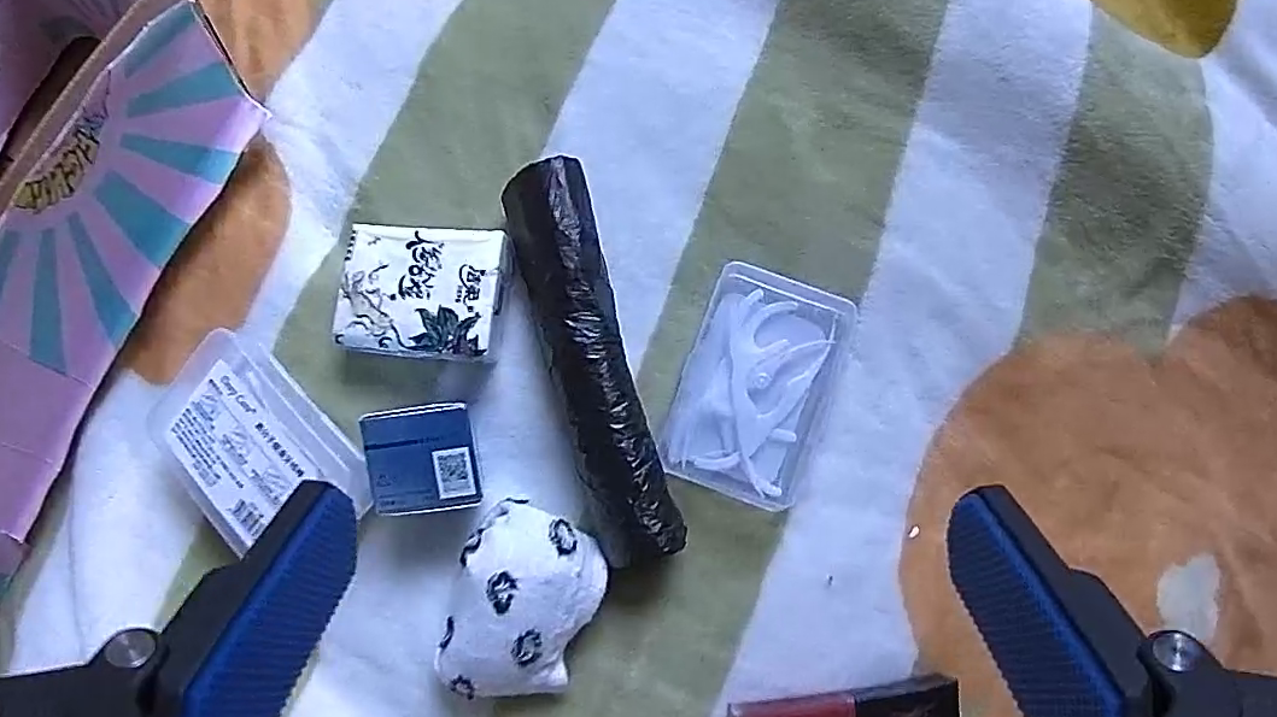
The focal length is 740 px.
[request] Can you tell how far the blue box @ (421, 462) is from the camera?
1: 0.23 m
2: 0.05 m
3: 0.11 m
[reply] 1
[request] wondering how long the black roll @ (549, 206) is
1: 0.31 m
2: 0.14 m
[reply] 2
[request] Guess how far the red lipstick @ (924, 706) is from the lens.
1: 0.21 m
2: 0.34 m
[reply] 1
